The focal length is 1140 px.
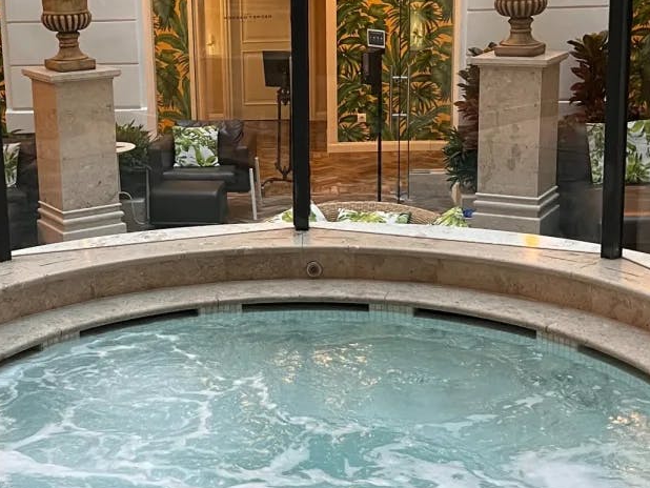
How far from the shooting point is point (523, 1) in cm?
629

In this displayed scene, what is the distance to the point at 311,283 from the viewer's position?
6092 mm

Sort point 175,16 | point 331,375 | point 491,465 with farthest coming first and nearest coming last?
point 175,16
point 331,375
point 491,465

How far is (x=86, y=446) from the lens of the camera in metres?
4.49

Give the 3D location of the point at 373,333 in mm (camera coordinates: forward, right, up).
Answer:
(5662, 236, -440)

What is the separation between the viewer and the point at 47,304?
5.74 m

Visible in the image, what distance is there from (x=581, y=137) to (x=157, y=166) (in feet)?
7.67

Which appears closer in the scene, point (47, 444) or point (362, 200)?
point (47, 444)

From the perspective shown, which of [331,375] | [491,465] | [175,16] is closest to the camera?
[491,465]

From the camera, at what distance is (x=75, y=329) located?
5.55 m

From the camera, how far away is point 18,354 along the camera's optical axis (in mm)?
5302

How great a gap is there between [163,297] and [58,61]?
149cm

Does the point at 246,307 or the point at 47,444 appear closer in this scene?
the point at 47,444

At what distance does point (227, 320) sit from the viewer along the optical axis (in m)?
5.85

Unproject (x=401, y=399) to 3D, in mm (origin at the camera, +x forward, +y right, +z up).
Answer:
(4912, 319, -656)

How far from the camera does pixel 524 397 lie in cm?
492

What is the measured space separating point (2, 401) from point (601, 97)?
139 inches

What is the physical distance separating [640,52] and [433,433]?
2312mm

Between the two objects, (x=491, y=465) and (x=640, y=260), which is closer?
(x=491, y=465)

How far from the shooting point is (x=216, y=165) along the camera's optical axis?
6552 millimetres

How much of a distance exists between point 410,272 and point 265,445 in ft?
6.09

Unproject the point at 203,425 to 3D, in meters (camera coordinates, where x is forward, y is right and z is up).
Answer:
(4.67, -0.50, -0.74)

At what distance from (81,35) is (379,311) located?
2261mm
